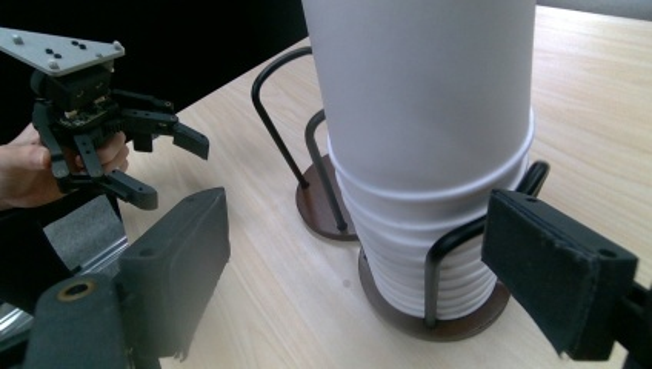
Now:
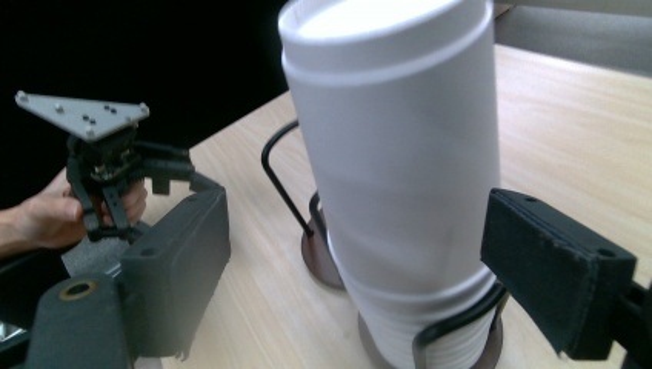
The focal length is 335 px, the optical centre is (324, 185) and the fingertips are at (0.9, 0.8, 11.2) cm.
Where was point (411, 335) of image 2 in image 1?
[421, 257]
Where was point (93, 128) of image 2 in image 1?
[57, 61]
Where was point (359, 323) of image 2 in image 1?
[359, 270]
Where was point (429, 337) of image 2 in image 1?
[445, 247]
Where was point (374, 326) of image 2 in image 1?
[376, 261]
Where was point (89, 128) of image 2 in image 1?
[53, 61]
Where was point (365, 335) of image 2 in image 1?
[366, 281]
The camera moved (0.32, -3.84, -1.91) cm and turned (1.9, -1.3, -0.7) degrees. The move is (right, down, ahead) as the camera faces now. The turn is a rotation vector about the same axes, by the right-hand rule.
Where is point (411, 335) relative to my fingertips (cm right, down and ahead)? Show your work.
Same point in image 1: (421, 257)
Lens distortion: small
Corrected for the turn = (421, 257) rotated by (-1.9, 1.3, 0.7) degrees = (429, 270)
Disparity in y = 270 - 335 = -65 px
Pixels from centre = 270 - 185 = 85 px
Depth = (focal length * move down - pixels from centre * move ahead) / disparity = (335 * (-3.84) - 85 * (-1.91)) / (-65) = (-1286.4 - (-162.35)) / (-65) = -1124.05 / (-65) = 17.3 cm
Right of the camera = (x - centre x) * depth / focal length = (411 - 324) * 17.3 / 335 = 4.5 cm
Down from the camera = (y - centre y) * depth / focal length = (335 - 185) * 17.3 / 335 = 7.7 cm
From the fingertips = (right, down, depth) - fingertips = (4.5, 7.7, 17.3) - (0.9, 0.8, 11.2) = (3.6, 6.9, 6.1) cm
Between the fingers? no
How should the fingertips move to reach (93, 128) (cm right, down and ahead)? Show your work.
Same point in image 1: (57, 61)
Lens distortion: small
Corrected for the turn = (57, 61) rotated by (-1.9, 1.3, 0.7) degrees = (74, 72)
Disparity in y = 72 - 128 = -56 px
Pixels from centre = 72 - 185 = -113 px
Depth = (focal length * move down - pixels from centre * move ahead) / disparity = (335 * (-3.84) - (-113) * (-1.91)) / (-56) = (-1286.4 - 215.83) / (-56) = -1502.23 / (-56) = 26.8 cm
Right of the camera: about -18.8 cm
Down from the camera: about -4.6 cm
From the fingertips = (right, down, depth) - fingertips = (-18.8, -4.6, 26.8) - (0.9, 0.8, 11.2) = (-19.7, -5.4, 15.6) cm
Between the fingers? no
